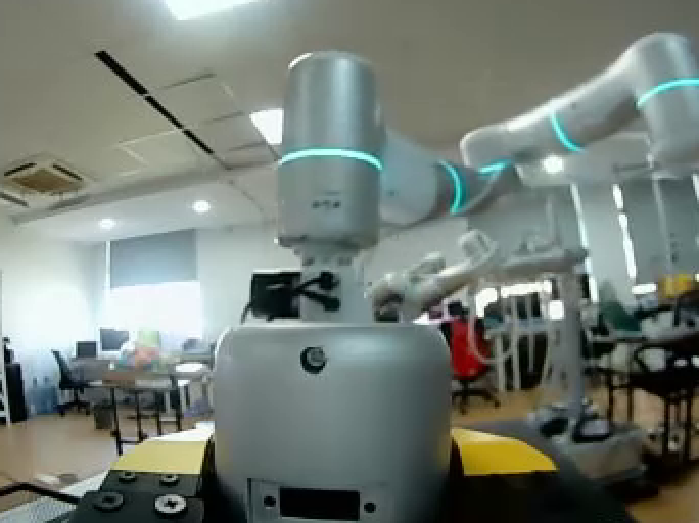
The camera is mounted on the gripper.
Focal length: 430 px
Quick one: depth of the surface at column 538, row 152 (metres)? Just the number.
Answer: 0.68
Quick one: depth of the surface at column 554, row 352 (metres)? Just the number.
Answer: 2.06
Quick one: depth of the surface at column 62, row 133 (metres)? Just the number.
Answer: 2.86
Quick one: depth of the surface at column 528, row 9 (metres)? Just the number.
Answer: 2.13
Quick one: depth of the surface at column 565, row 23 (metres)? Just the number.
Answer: 2.23
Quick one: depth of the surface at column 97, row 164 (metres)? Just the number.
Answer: 3.58
